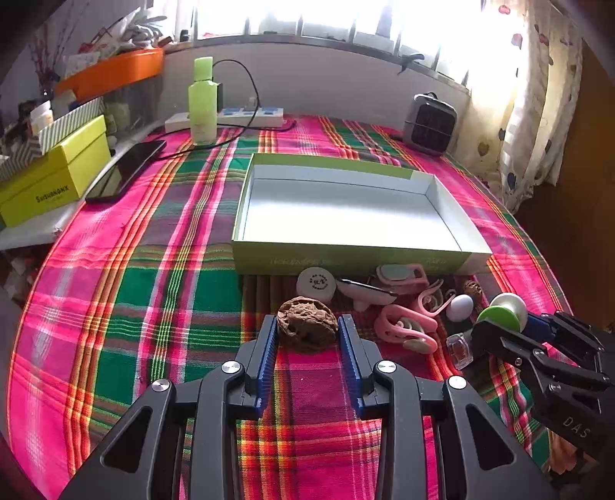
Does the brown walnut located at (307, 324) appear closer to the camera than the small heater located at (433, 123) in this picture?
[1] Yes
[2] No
1
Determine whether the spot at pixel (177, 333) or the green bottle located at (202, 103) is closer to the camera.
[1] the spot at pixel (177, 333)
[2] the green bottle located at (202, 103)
1
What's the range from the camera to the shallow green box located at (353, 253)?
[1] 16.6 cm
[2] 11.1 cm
1
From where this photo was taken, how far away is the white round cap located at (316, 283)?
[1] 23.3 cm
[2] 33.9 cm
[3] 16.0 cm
3
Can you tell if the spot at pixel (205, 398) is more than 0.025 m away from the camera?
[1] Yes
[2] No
1
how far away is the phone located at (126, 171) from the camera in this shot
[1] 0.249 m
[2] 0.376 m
1
